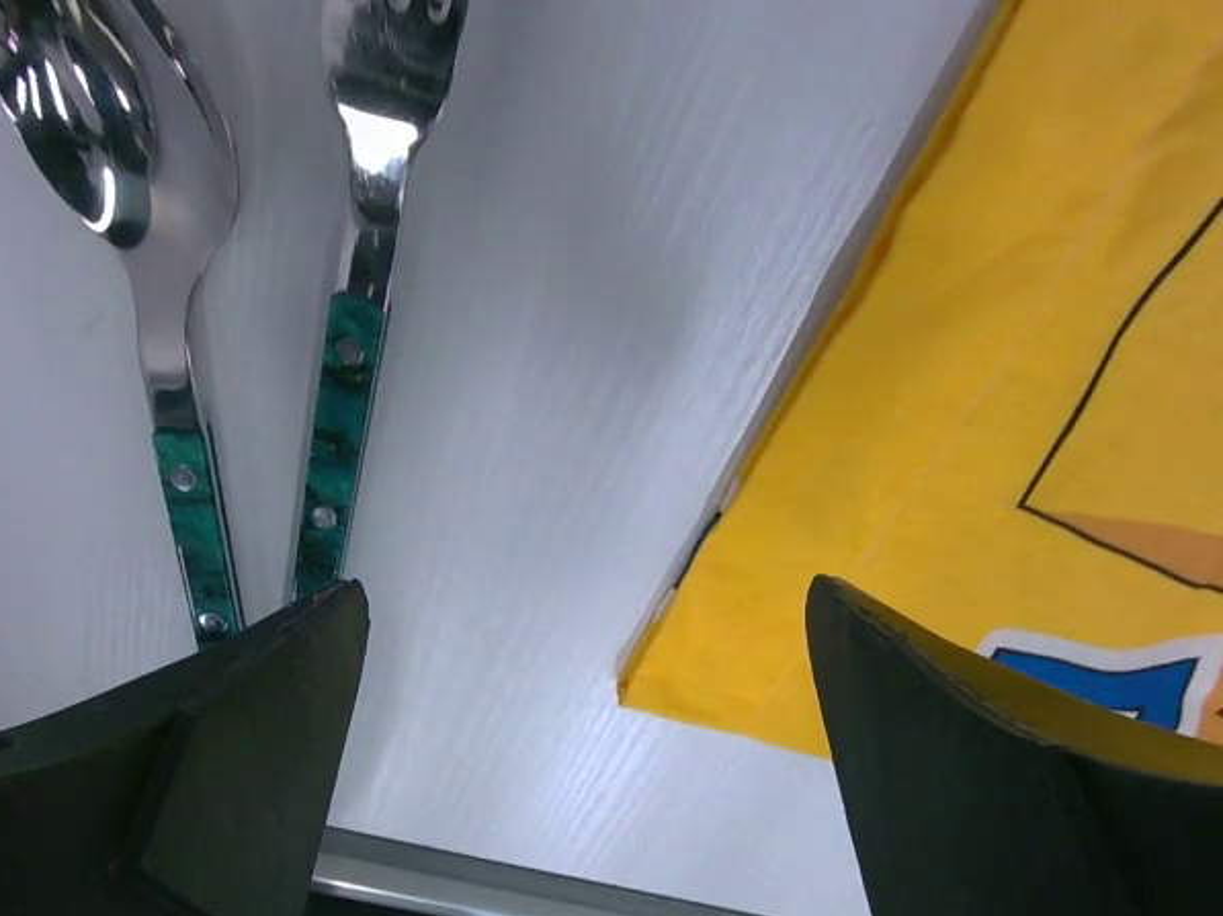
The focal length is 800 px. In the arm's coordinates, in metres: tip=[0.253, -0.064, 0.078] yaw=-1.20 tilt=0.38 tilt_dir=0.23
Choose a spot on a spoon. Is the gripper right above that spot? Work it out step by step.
Spoon: pixel (109, 107)
Where the gripper would land: (572, 459)
Gap right in the image ≈ -0.080 m
Gap up in the image ≈ 0.083 m
Image right, in the arm's axes = (cos(yaw), sin(yaw)) = (cos(-1.20), sin(-1.20)) = (0.362, -0.932)
Image up, in the arm's axes = (-sin(yaw), cos(yaw)) = (0.932, 0.362)
Move = gap right * image right + gap up * image up = -0.080 * (0.362, -0.932) + 0.083 * (0.932, 0.362) = (0.048, 0.105) m
Target = tip + move = (0.253, -0.064) + (0.048, 0.105) = (0.301, 0.041) m
Distance to move = sqrt(0.048^2 + 0.105^2) = 0.115 m
Lined up (within 0.02 m)? 0.115 >= 0.02, so no
